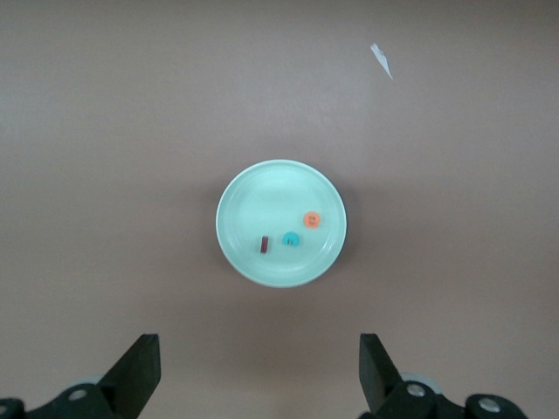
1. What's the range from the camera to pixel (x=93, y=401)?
Around 10.0 centimeters
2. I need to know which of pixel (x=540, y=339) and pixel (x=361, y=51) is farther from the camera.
Pixel (x=540, y=339)
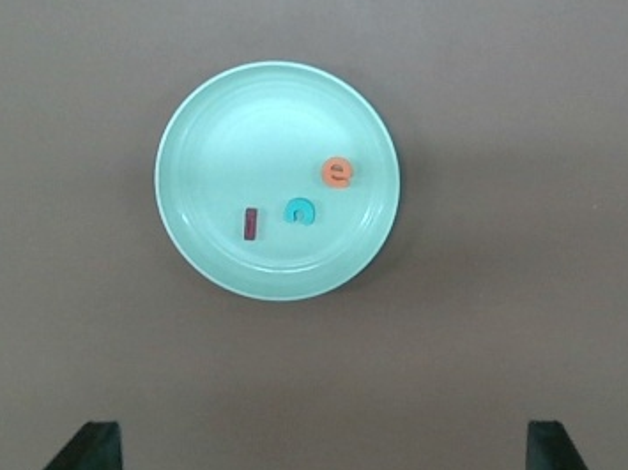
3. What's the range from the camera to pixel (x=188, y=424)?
Around 64.8 centimeters
